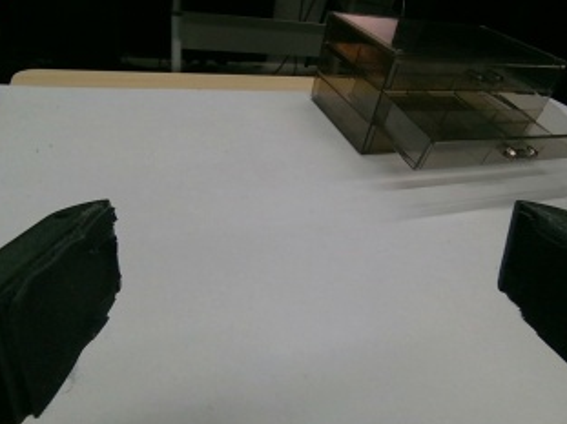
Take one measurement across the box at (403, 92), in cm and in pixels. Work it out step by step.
True span ~ 28.0 cm
Edge pixels: (315, 84), (558, 108)
Span in the image = sqrt((558 - 315)**2 + (108 - 84)**2) = 244 px
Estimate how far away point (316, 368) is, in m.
0.22
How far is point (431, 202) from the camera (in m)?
0.36
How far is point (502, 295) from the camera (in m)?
0.29
